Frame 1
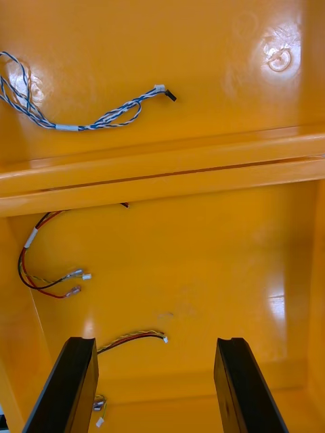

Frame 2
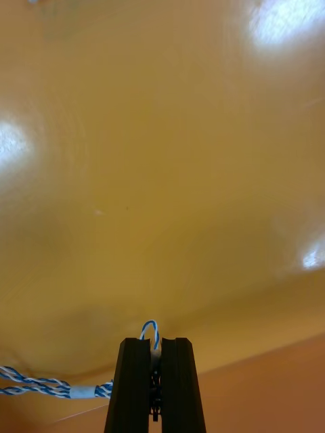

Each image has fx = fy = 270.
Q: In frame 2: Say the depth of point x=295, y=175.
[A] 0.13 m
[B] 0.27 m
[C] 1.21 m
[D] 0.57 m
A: [A] 0.13 m
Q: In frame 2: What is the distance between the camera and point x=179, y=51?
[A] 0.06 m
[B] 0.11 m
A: [B] 0.11 m
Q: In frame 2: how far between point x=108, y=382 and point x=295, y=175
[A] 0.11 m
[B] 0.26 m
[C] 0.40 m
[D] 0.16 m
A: [D] 0.16 m
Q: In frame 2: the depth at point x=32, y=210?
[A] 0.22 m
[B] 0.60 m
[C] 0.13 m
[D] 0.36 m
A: [C] 0.13 m
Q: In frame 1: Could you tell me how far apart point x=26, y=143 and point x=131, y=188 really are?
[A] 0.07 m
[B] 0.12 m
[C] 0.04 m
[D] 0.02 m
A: [B] 0.12 m
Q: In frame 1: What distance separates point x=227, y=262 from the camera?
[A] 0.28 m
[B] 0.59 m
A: [A] 0.28 m
